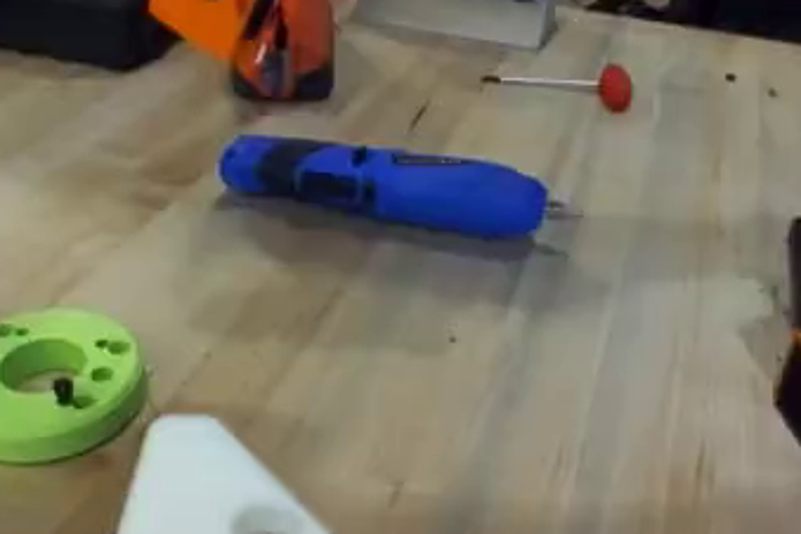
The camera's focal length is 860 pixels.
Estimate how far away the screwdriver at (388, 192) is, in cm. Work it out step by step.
Physical size ≈ 4.4 cm
Edges: (384, 219), (395, 149)
Size in pixels = √((395 - 384)² + (219 - 149)²) = 71 px
Depth = focal length × physical size / size in pixels = 860 × 4.4 / 71 = 53.3 cm
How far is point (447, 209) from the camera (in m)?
0.517
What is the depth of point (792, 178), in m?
0.632
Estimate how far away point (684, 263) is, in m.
0.529
